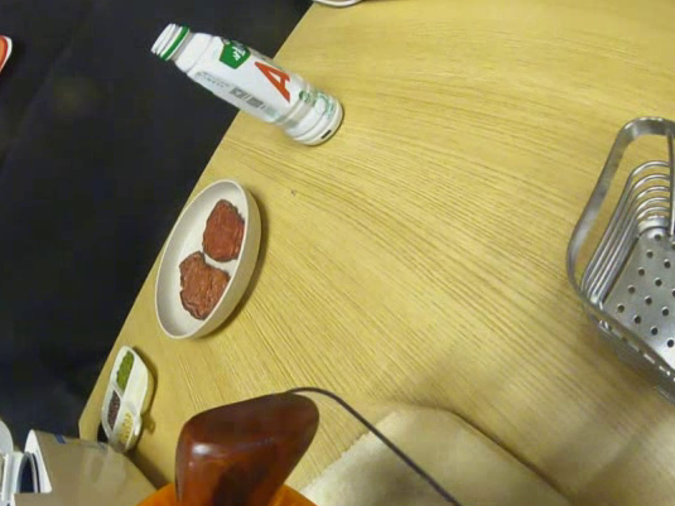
Depth of the cooker at pixel (63, 499) from the viewer? A rough figure will do. -> 22 cm.
Depth of point (119, 152) from the viewer? A rough figure will do. -> 56 cm.
Depth of point (362, 265) from the viewer? A rough figure will do. -> 31 cm.
Depth of point (510, 385) from the viewer? A rough figure will do. -> 19 cm.
Depth of point (111, 343) from the viewer? A rough figure will do. -> 76 cm.
Depth of point (554, 261) from the viewer? A rough figure will do. -> 20 cm.
Who's closer to the camera, point (490, 202) or point (549, 356)? -> Point (549, 356).
